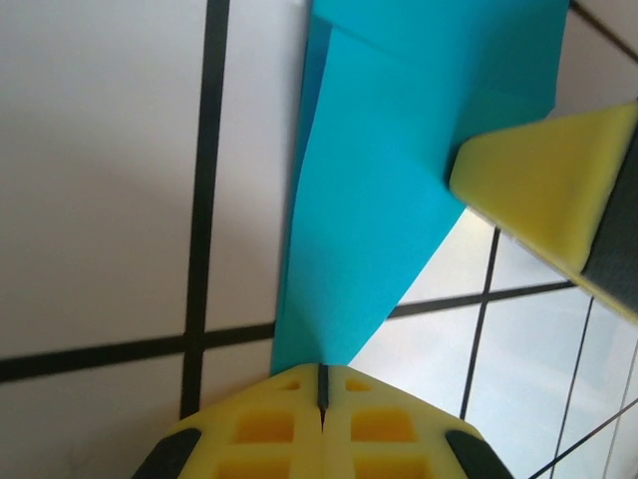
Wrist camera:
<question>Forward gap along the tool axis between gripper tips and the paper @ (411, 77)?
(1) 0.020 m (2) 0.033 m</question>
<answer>(2) 0.033 m</answer>
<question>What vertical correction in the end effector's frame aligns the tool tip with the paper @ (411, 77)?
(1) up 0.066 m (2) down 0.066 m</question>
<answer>(1) up 0.066 m</answer>
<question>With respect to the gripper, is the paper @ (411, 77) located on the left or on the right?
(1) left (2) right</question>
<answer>(2) right</answer>
